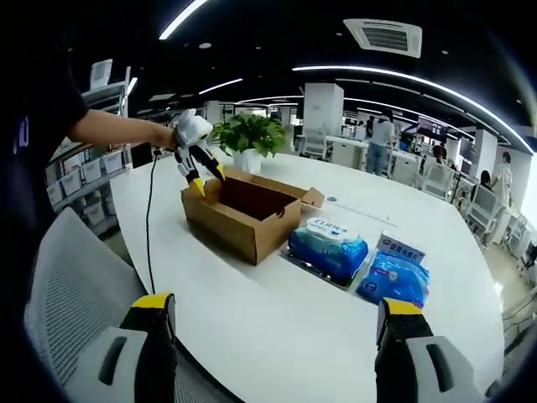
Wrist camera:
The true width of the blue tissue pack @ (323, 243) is 96 millimeters.
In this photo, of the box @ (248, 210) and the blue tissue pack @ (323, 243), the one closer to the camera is the blue tissue pack.
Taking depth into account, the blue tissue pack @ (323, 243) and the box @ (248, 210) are 262 millimeters apart.
